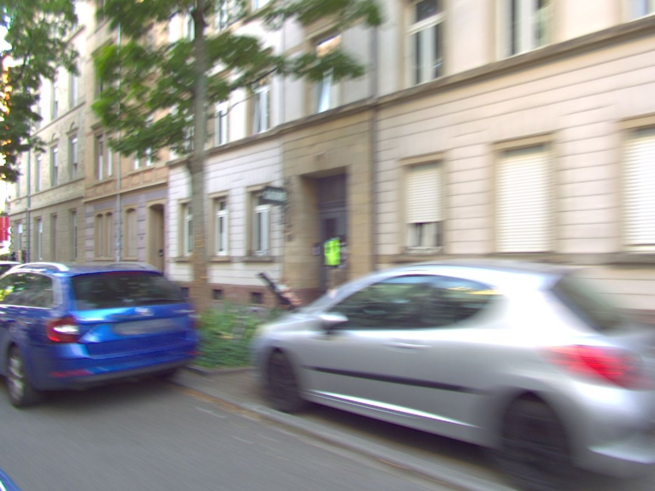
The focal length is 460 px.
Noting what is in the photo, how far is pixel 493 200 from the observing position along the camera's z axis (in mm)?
8001

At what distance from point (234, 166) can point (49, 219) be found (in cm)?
1803

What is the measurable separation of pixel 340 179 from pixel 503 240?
187 inches

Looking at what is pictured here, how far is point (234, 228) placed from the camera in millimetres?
13611

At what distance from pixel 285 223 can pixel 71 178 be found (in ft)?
58.1

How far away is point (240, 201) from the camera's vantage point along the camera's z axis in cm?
1364

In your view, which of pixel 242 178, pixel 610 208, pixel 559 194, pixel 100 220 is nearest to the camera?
pixel 610 208

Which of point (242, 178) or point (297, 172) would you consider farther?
point (242, 178)

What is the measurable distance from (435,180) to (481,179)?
3.61 feet

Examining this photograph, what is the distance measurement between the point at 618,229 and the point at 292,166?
7.53 meters

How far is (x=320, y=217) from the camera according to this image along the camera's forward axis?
472 inches

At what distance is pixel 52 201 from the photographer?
26.3 m

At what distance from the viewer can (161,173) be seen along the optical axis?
1727 centimetres

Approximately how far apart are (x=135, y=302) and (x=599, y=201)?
6.59 metres

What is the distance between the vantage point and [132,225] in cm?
1937

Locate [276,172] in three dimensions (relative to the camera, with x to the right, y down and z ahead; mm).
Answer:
(-1341, -1911, 12444)

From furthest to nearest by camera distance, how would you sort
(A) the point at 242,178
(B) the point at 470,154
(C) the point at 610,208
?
1. (A) the point at 242,178
2. (B) the point at 470,154
3. (C) the point at 610,208

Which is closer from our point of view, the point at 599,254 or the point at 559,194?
the point at 599,254

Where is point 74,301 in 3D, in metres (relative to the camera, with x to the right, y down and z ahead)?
(-2.45, 0.53, 4.63)

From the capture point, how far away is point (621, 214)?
21.6 feet

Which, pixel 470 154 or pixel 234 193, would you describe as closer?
pixel 470 154

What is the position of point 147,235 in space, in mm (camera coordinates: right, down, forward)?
(-6855, -361, 18030)

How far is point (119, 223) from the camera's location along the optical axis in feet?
64.9
